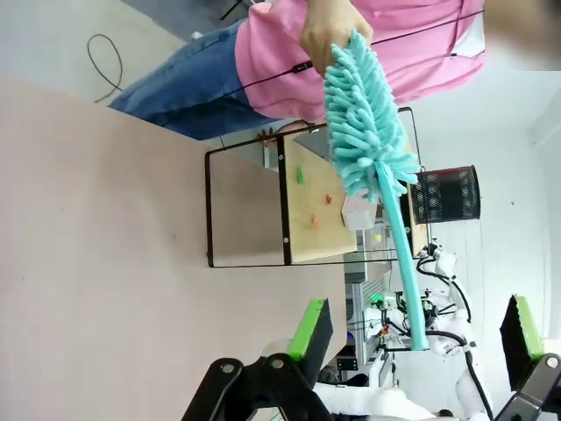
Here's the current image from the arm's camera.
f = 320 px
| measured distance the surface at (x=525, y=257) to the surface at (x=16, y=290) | 3.60 m |
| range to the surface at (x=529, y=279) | 2.55 m |
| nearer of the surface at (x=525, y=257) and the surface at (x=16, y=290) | the surface at (x=16, y=290) |
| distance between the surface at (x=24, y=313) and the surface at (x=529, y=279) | 3.62 m |
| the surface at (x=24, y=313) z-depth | 0.27 m |
